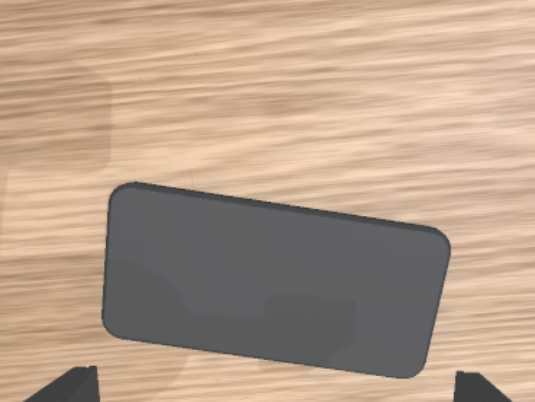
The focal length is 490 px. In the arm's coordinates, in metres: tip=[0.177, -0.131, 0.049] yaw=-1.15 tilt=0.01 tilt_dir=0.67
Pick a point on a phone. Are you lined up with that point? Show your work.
Phone: pixel (271, 280)
Going straight down, the gripper lands at: (286, 306)
Error right in the picture ≈ -0.006 m
Error up in the picture ≈ 0.011 m
Picture right, in the arm's axes = (cos(yaw), sin(yaw)) = (cos(-1.15), sin(-1.15)) = (0.408, -0.913)
Picture up, in the arm's axes = (-sin(yaw), cos(yaw)) = (0.913, 0.408)
Move = error right * picture right + error up * picture up = -0.006 * (0.408, -0.913) + 0.011 * (0.913, 0.408) = (0.008, 0.010) m
New position = tip + move = (0.177, -0.131) + (0.008, 0.010) = (0.185, -0.121) m
Length of the move = sqrt(0.008^2 + 0.010^2) = 0.013 m
Lined up (within 0.02 m)? 0.013 < 0.02, so yes
